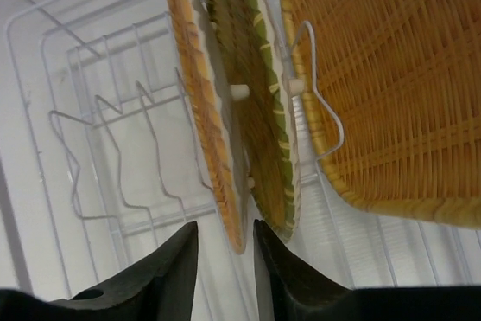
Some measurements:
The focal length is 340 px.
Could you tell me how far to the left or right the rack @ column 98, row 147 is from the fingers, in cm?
left: 13.0
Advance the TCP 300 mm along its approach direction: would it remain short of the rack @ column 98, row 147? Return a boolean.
false
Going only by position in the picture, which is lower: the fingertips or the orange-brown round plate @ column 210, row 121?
the fingertips
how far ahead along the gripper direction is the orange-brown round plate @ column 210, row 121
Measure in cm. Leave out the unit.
2.3
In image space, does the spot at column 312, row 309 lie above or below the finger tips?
below
